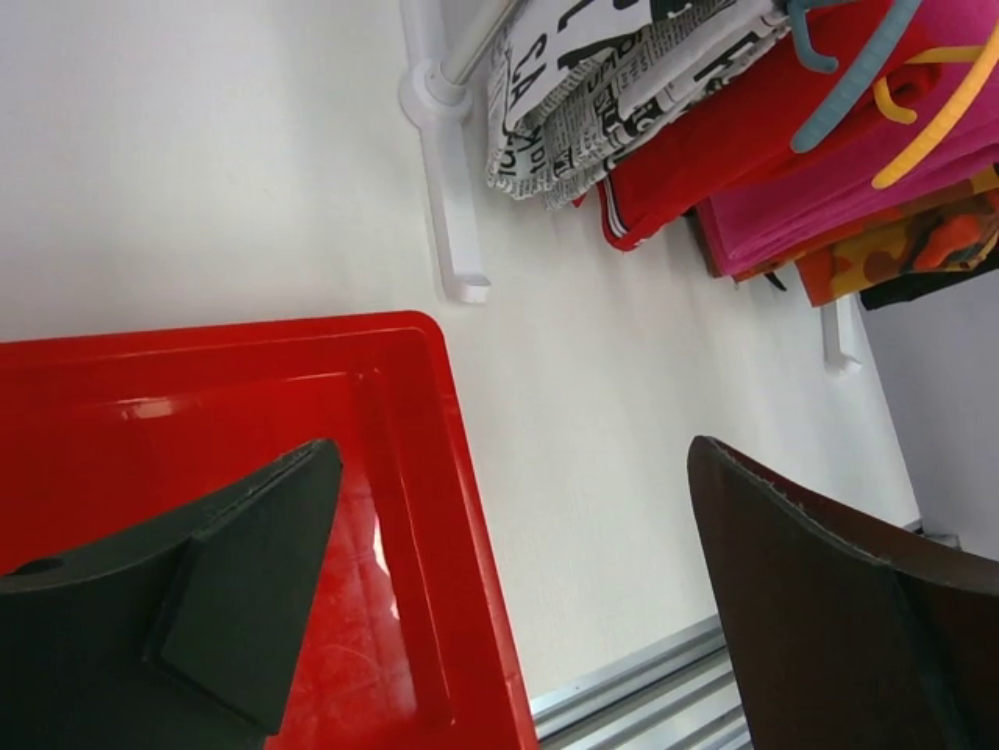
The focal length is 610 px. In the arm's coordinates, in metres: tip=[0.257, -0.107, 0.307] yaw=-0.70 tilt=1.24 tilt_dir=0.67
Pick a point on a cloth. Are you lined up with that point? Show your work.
Cloth: at (734, 141)
Where the gripper would land, going straight down: (290, 530)
Offset right in the picture ~ 0.228 m
Offset up in the picture ~ 0.254 m
Picture right, in the arm's axes = (cos(yaw), sin(yaw)) = (cos(-0.70), sin(-0.70)) = (0.765, -0.644)
Picture up, in the arm's axes = (-sin(yaw), cos(yaw)) = (0.644, 0.765)
Move = offset right * picture right + offset up * picture up = 0.228 * (0.765, -0.644) + 0.254 * (0.644, 0.765) = (0.338, 0.047) m
New position = tip + move = (0.257, -0.107) + (0.338, 0.047) = (0.595, -0.060) m
Length of the move = sqrt(0.338**2 + 0.047**2) = 0.341 m
Lined up (within 0.02 m)? 0.341 >= 0.02, so no
